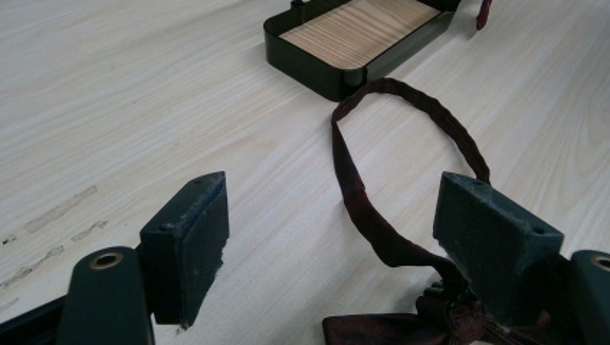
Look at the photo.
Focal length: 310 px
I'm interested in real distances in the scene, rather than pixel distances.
Pixel (189, 138) lies at a distance from pixel (514, 278) of about 19.9 centimeters.
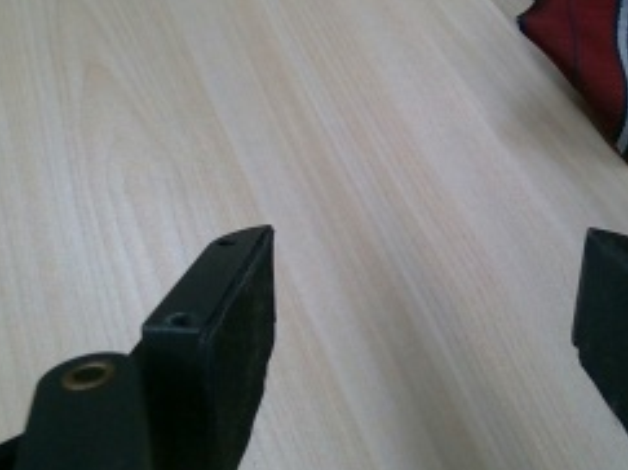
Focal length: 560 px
Pixel (577, 140) lies at a distance from pixel (14, 145) of about 20.2 centimeters.
